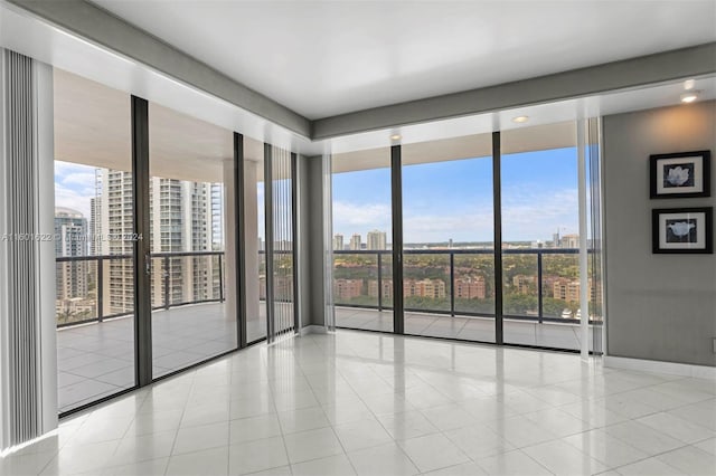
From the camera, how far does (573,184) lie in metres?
4.25

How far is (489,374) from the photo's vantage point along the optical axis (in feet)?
11.2

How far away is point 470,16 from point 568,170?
2625 mm

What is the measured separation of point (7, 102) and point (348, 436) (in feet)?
9.52

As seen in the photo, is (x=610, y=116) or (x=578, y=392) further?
(x=610, y=116)

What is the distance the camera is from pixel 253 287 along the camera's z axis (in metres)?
4.67

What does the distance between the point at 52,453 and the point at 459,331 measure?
412cm

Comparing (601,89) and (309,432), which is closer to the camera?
(309,432)

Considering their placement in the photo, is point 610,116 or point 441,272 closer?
point 610,116

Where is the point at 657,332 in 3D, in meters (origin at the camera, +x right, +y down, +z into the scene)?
(2.77, 0.87, 3.46)

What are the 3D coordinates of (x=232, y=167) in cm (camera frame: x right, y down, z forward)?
(-146, -82, 435)

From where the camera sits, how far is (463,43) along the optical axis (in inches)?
107

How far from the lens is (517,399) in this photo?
9.43 feet

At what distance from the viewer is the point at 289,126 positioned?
4.05 m

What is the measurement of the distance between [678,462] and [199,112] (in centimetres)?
417

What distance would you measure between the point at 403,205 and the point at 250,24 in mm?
3046

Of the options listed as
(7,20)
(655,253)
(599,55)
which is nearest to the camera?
(7,20)

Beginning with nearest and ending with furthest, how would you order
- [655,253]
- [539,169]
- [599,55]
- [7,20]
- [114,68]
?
[7,20] < [114,68] < [599,55] < [655,253] < [539,169]

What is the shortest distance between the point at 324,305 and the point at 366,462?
3.17m

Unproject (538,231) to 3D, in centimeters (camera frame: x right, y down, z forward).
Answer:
(211, -7, 437)

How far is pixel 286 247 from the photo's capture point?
4926mm

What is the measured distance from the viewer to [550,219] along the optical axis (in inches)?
171

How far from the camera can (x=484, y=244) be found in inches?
181
